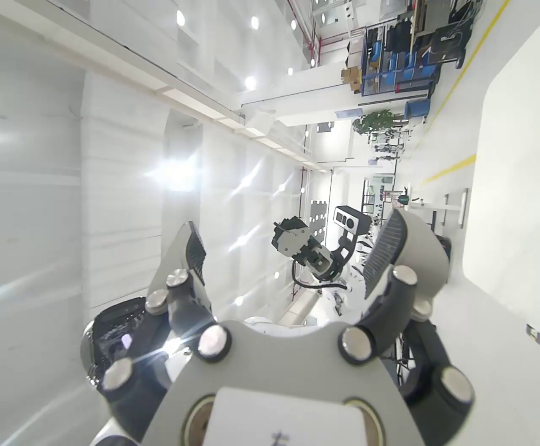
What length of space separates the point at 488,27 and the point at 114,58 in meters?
4.25

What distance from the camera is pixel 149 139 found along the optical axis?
11.381ft

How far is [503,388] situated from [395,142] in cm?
661.8

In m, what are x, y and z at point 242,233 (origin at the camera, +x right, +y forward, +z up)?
(-1.319, 5.712, -0.758)

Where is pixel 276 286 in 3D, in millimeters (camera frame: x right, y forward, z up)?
(-405, 7450, -3089)

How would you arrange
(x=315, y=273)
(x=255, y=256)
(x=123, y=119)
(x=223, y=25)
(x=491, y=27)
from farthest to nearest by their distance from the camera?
(x=255, y=256) → (x=223, y=25) → (x=123, y=119) → (x=491, y=27) → (x=315, y=273)

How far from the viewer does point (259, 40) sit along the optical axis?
554.0 centimetres

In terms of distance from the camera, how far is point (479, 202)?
50.5 centimetres

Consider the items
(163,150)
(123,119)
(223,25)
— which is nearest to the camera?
(123,119)

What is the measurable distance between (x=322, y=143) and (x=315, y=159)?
2.294 feet

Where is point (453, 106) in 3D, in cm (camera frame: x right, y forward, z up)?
(258.0, 289.9, 157.2)

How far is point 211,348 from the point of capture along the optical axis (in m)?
0.06

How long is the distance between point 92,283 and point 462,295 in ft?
16.19

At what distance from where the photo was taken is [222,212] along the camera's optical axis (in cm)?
499.5

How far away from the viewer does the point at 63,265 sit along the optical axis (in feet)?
9.03

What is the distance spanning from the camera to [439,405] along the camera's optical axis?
2.56 inches

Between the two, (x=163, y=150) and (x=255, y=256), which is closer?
(x=163, y=150)

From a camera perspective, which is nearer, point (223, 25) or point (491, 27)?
point (491, 27)

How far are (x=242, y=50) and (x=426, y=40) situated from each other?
4.42m

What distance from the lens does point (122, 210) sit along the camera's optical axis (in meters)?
3.10

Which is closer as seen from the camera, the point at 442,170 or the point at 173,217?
the point at 442,170

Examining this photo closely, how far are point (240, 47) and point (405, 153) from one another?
588.2 cm

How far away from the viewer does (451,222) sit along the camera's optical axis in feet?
8.53
